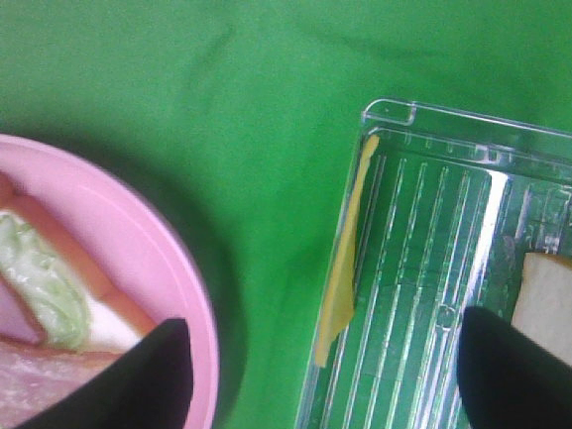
- Relative to the gripper, how far over to the left or right is the plate located at (142,253)? (Unit: cm)
- Roughly 8.3 cm to the left for the plate located at (142,253).
- In the approach direction, what's the distance between the fingertips and the plate located at (142,253)? (Unit: cm)
- 12.2 cm.
